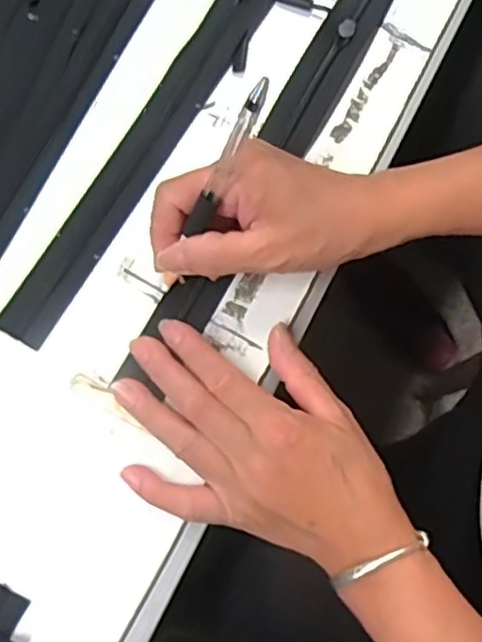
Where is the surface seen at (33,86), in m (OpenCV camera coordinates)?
(-0.128, -0.145, 0.414)

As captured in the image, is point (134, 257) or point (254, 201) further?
point (134, 257)

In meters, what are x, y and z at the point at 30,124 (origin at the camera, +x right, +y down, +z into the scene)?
(-0.128, -0.120, 0.410)

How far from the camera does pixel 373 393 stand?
1.116m

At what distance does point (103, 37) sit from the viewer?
1.389 ft

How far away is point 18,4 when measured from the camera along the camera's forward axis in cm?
42.5

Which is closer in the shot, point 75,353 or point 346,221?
point 346,221

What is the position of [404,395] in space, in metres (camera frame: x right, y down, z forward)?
(0.276, 0.126, 1.112)

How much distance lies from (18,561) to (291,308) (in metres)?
0.201

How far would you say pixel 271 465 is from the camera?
0.348 m

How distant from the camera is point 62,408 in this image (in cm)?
37.7

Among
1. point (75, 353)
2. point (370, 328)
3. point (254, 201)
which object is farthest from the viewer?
point (370, 328)

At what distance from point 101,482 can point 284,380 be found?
0.115 metres

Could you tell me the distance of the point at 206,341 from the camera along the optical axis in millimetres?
376

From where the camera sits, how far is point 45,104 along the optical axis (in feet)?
1.355

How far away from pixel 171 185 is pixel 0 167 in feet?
0.423

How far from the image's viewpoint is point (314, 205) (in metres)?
0.335

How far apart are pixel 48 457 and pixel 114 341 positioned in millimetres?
73

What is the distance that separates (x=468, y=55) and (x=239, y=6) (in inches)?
19.06

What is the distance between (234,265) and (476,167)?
0.144m

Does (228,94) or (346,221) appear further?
(228,94)

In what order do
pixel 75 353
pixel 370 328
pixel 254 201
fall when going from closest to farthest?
pixel 254 201 < pixel 75 353 < pixel 370 328

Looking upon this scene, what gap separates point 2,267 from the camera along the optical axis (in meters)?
0.392
